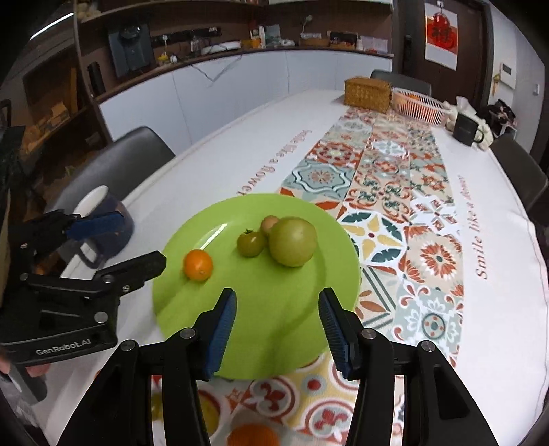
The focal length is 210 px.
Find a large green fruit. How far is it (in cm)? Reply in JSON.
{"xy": [292, 237], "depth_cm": 19.4}
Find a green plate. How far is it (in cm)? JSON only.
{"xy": [277, 335], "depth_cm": 17.3}
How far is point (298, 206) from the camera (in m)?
0.26
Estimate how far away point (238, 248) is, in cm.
22.8
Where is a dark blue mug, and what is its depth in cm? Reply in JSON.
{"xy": [100, 202], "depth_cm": 21.4}
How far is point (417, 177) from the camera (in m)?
0.32
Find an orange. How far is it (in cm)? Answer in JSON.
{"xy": [197, 262], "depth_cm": 20.2}
